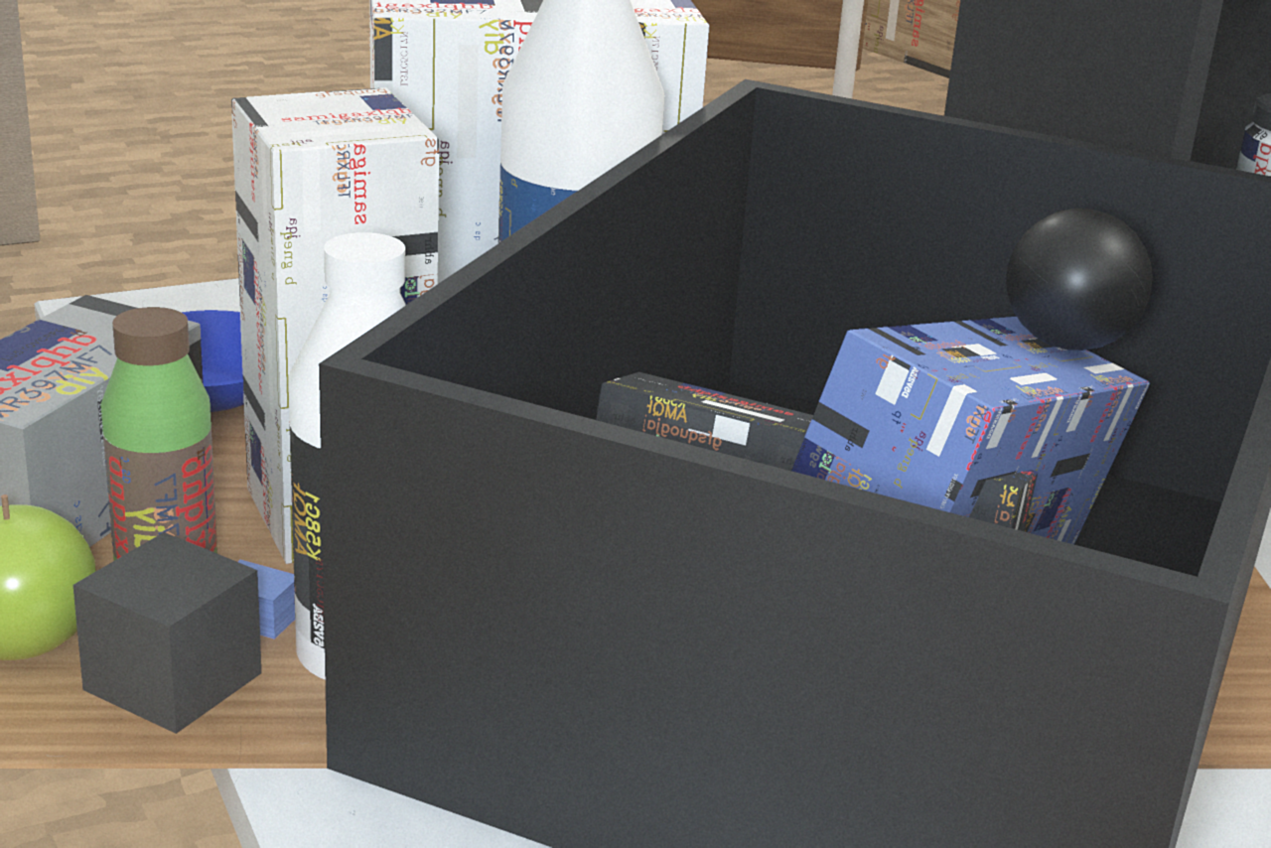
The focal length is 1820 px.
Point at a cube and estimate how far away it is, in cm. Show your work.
Position in the image: (168, 631)
Opposite edges: (163, 532), (171, 731)
Apparent size = √((171 - 163)² + (731 - 532)²) = 199 px
Actual size ≈ 8.2 cm
Distance from the camera = focal length · actual size / apparent size = 1820 · 8.2 / 199 = 75.0 cm
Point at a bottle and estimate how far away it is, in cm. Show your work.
Position in the image: (157, 435)
Opposite edges: (148, 307), (164, 531)
Apparent size = √((164 - 148)² + (531 - 307)²) = 225 px
Actual size ≈ 9.5 cm
Distance from the camera = focal length · actual size / apparent size = 1820 · 9.5 / 225 = 76.8 cm
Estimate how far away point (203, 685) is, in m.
0.71
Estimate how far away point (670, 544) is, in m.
0.58
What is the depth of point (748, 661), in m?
0.59
